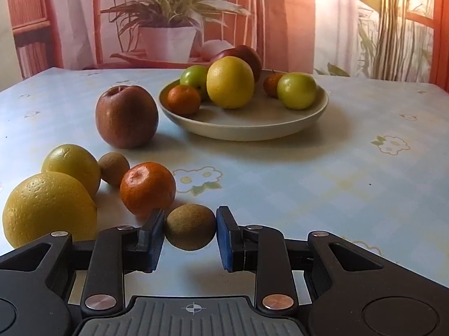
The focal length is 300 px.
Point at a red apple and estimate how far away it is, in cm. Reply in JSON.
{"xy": [126, 112], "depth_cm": 26.8}
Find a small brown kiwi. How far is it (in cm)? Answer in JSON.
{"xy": [189, 228], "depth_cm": 12.6}
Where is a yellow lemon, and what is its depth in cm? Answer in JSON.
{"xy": [229, 79], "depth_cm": 31.8}
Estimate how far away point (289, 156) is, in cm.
26.1
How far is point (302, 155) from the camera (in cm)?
25.9
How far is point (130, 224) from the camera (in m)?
0.200
